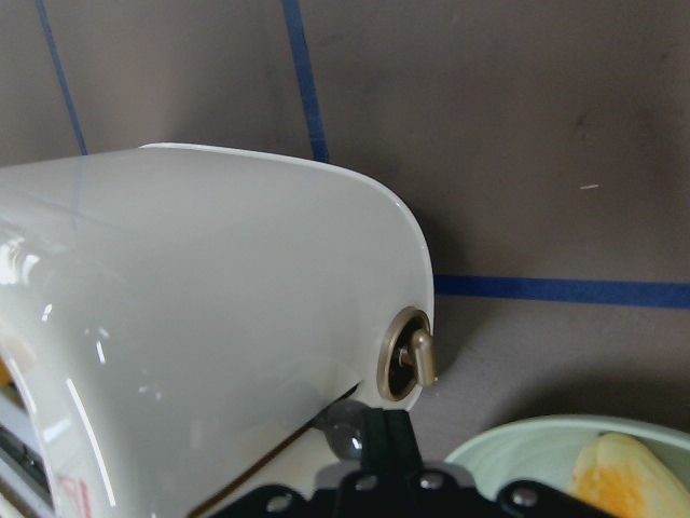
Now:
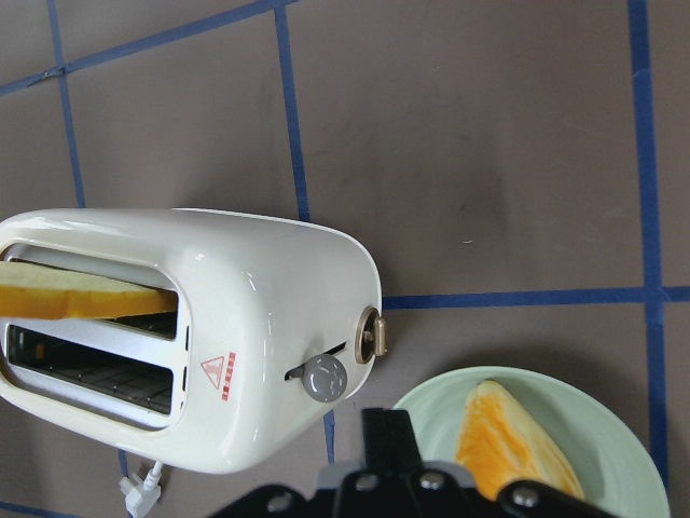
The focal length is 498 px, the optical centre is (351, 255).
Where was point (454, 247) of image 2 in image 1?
[562, 196]
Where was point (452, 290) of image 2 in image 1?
[557, 272]
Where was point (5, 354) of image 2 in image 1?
out of view
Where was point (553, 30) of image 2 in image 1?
out of view
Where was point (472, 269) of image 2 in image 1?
[597, 237]
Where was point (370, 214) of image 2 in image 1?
[414, 139]
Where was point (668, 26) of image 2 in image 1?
out of view
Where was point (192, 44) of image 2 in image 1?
out of view
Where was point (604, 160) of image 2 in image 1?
out of view
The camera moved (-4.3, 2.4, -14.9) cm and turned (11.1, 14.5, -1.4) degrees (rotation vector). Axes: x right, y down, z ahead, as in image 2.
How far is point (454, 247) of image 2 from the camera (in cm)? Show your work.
Same point in image 1: (562, 196)
Lens distortion: small
With the camera's turn undone = (562, 196) rotated by (-11.1, -14.5, 1.4) degrees = (424, 297)
Parallax in y = 297 − 247 = 50 px
Pixels from centre = 297 − 255 = 42 px
Depth = (focal length × move down − pixels from centre × move ahead) / parallax = (498 × 2.4 − 42 × (-14.9)) / 50 = (1195.2 − (-625.8)) / 50 = 1821 / 50 = 36.4 cm
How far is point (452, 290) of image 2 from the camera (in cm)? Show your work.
Same point in image 1: (557, 272)
Lens distortion: small
With the camera's turn undone = (557, 272) rotated by (-11.1, -14.5, 1.4) degrees = (422, 370)
Parallax in y = 370 − 290 = 80 px
Pixels from centre = 370 − 255 = 115 px
Depth = (focal length × move down − pixels from centre × move ahead) / parallax = (498 × 2.4 − 115 × (-14.9)) / 80 = (1195.2 − (-1713.5)) / 80 = 2908.7 / 80 = 36.4 cm
